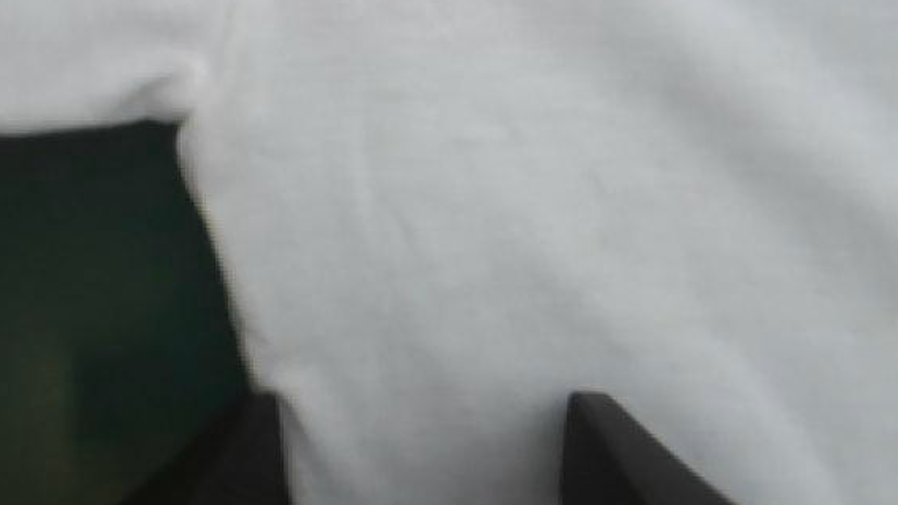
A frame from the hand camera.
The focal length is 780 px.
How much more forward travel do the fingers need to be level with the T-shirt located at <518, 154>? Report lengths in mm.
16 millimetres

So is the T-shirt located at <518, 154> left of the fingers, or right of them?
right

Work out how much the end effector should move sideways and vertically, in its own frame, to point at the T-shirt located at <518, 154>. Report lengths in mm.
14 millimetres to the right, then 42 millimetres up

